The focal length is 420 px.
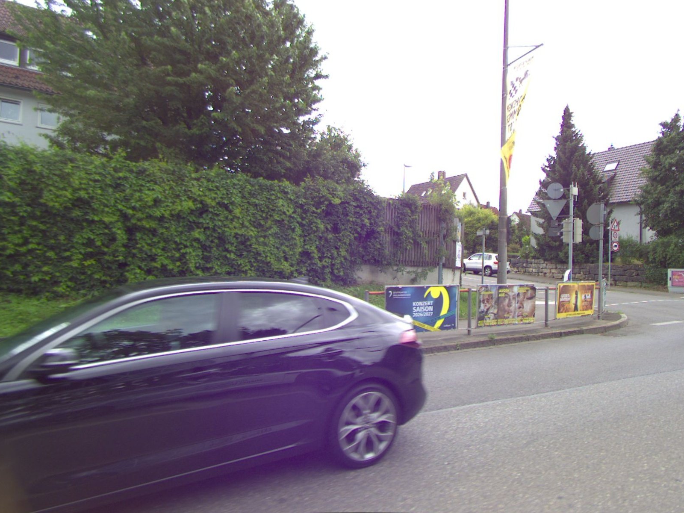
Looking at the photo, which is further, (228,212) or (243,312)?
(228,212)

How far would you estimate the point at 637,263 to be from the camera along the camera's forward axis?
26.6m

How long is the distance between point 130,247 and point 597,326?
11.3m

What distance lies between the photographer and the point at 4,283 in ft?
27.9

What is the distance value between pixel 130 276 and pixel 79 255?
102 centimetres

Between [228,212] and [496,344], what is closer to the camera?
[496,344]

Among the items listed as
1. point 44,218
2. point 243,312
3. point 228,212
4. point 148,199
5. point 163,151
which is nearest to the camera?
point 243,312

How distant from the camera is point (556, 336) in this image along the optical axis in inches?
355

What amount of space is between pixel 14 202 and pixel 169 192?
278cm

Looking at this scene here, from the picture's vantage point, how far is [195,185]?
33.3 ft

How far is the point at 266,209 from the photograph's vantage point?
1102cm

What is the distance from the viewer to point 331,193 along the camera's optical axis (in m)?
12.0

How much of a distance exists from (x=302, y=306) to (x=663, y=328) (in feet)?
35.4

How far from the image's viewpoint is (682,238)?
24.9 m

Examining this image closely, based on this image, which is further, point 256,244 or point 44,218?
point 256,244

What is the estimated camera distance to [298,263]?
11.2 meters

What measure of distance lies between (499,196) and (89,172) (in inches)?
419

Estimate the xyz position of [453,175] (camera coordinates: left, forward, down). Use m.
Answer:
(-16.25, 60.44, -11.36)

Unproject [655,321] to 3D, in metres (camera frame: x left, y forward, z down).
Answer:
(-8.63, 11.13, 1.72)

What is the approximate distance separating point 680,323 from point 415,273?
726cm

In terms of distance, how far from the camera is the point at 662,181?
2632 cm

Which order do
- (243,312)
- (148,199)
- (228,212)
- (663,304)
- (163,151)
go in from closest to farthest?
1. (243,312)
2. (148,199)
3. (228,212)
4. (163,151)
5. (663,304)

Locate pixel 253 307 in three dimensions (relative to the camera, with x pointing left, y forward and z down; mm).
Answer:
(691, 3329, 380)
